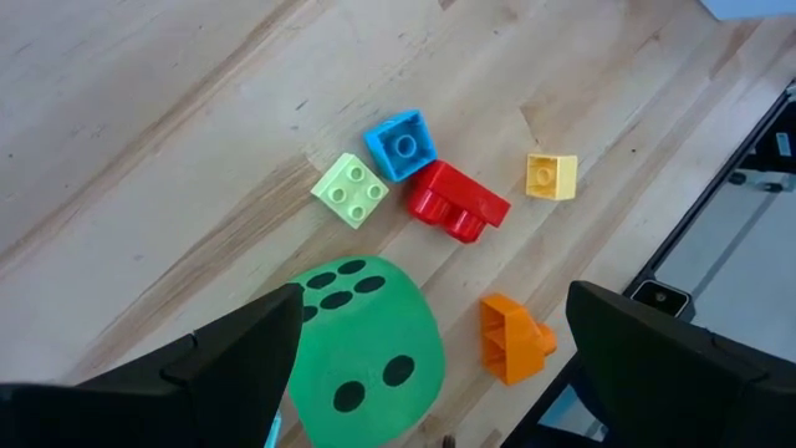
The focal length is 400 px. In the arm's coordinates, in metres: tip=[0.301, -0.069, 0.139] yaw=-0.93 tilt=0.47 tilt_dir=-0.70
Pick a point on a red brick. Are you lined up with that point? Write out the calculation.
Red brick: pixel (458, 202)
Where the gripper would land: (306, 204)
Offset right in the picture ≈ 0.088 m
Offset up in the picture ≈ -0.001 m
Picture right, in the arm's axes = (cos(yaw), sin(yaw)) = (cos(-0.93), sin(-0.93)) = (0.598, -0.802)
Picture up, in the arm's axes = (-sin(yaw), cos(yaw)) = (0.802, 0.598)
Move = offset right * picture right + offset up * picture up = 0.088 * (0.598, -0.802) + (-0.001) * (0.802, 0.598) = (0.052, -0.071) m
Target = tip + move = (0.301, -0.069) + (0.052, -0.071) = (0.353, -0.140) m
Length of the move = sqrt(0.052^2 + (-0.071)^2) = 0.088 m
Lined up (within 0.02 m)? 0.088 >= 0.02, so no
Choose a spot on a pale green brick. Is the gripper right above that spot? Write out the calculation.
Pale green brick: pixel (351, 188)
Where the gripper would land: (306, 204)
Offset right in the picture ≈ 0.022 m
Offset up in the picture ≈ 0.011 m
Picture right, in the arm's axes = (cos(yaw), sin(yaw)) = (cos(-0.93), sin(-0.93)) = (0.598, -0.802)
Picture up, in the arm's axes = (-sin(yaw), cos(yaw)) = (0.802, 0.598)
Move = offset right * picture right + offset up * picture up = 0.022 * (0.598, -0.802) + 0.011 * (0.802, 0.598) = (0.022, -0.011) m
Target = tip + move = (0.301, -0.069) + (0.022, -0.011) = (0.323, -0.080) m
Length of the move = sqrt(0.022^2 + (-0.011)^2) = 0.025 m
Lined up (within 0.02 m)? 0.025 >= 0.02, so no
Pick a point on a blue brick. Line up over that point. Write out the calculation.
Blue brick: pixel (401, 144)
Where the gripper would land: (306, 204)
Offset right in the picture ≈ 0.056 m
Offset up in the picture ≈ 0.035 m
Picture right, in the arm's axes = (cos(yaw), sin(yaw)) = (cos(-0.93), sin(-0.93)) = (0.598, -0.802)
Picture up, in the arm's axes = (-sin(yaw), cos(yaw)) = (0.802, 0.598)
Move = offset right * picture right + offset up * picture up = 0.056 * (0.598, -0.802) + 0.035 * (0.802, 0.598) = (0.062, -0.024) m
Target = tip + move = (0.301, -0.069) + (0.062, -0.024) = (0.363, -0.093) m
Length of the move = sqrt(0.062^2 + (-0.024)^2) = 0.066 m
Already lined up (within 0.02 m)? 0.066 >= 0.02, so no
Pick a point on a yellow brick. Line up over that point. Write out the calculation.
Yellow brick: pixel (551, 176)
Where the gripper would land: (306, 204)
Offset right in the picture ≈ 0.175 m
Offset up in the picture ≈ 0.010 m
Picture right, in the arm's axes = (cos(yaw), sin(yaw)) = (cos(-0.93), sin(-0.93)) = (0.598, -0.802)
Picture up, in the arm's axes = (-sin(yaw), cos(yaw)) = (0.802, 0.598)
Move = offset right * picture right + offset up * picture up = 0.175 * (0.598, -0.802) + 0.010 * (0.802, 0.598) = (0.113, -0.134) m
Target = tip + move = (0.301, -0.069) + (0.113, -0.134) = (0.414, -0.203) m
Length of the move = sqrt(0.113^2 + (-0.134)^2) = 0.175 m
Already lined up (within 0.02 m)? 0.175 >= 0.02, so no
